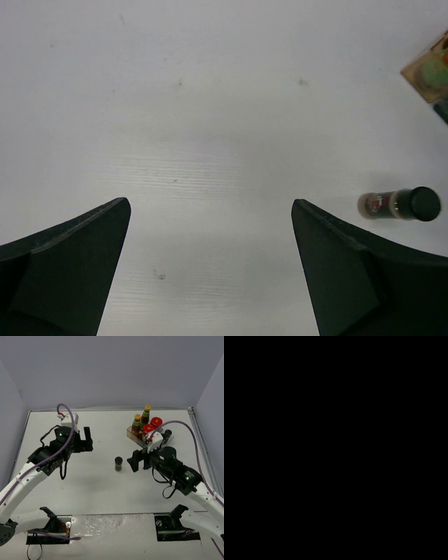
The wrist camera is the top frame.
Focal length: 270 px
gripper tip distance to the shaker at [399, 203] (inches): 11.4
